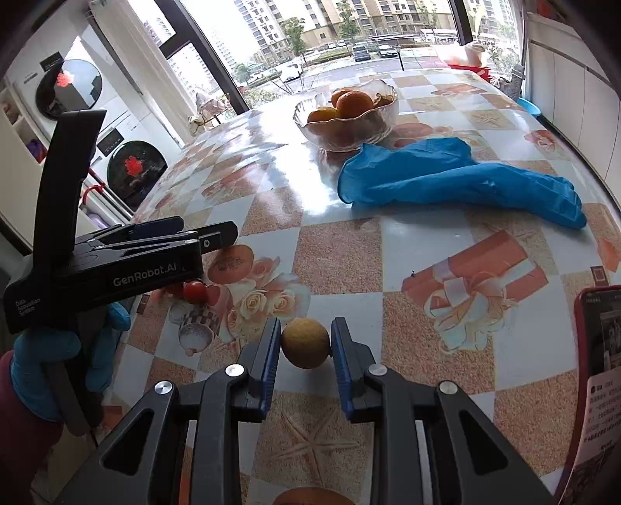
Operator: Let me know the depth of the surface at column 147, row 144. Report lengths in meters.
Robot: 1.168m
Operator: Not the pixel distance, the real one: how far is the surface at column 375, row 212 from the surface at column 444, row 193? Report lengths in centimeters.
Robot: 5.6cm
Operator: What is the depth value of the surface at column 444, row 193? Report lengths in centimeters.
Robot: 14.3cm
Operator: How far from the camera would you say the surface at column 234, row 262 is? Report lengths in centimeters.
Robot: 20.5cm
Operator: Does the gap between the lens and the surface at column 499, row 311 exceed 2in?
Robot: Yes
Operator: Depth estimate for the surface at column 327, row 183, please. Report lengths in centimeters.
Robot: 21.7cm
